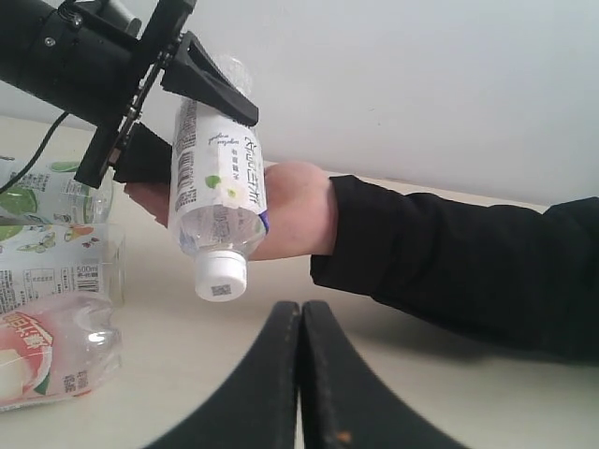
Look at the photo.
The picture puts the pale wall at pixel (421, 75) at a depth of 63.5cm.
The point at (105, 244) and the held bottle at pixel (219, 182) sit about 17.1cm from each other.
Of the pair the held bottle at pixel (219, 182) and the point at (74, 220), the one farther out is the point at (74, 220).
